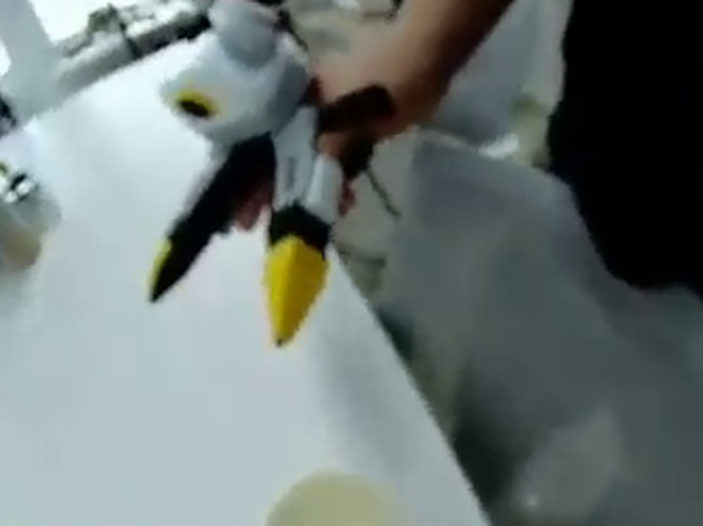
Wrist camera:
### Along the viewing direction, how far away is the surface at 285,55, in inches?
approximately 9.6 in

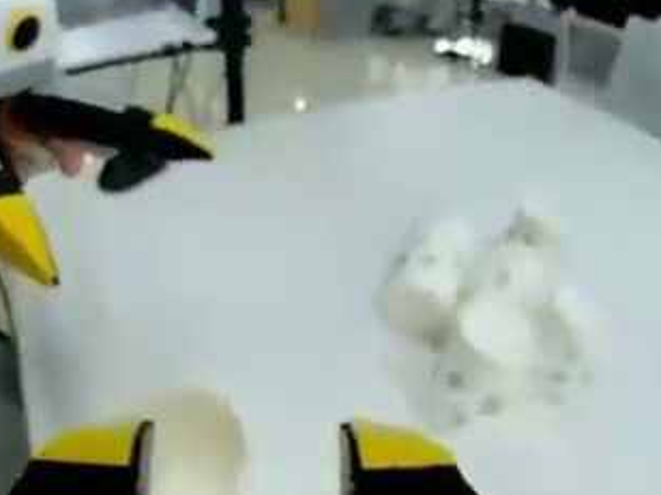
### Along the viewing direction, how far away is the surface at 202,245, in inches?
approximately 17.0 in

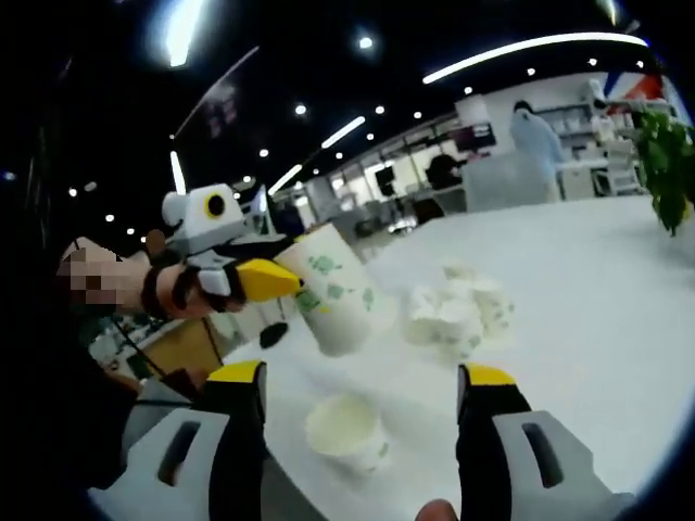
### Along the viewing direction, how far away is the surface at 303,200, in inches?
approximately 217.6 in

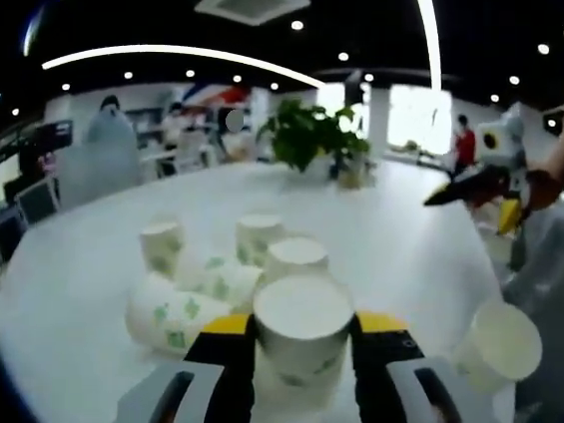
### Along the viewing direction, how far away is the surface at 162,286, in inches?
approximately 5.9 in

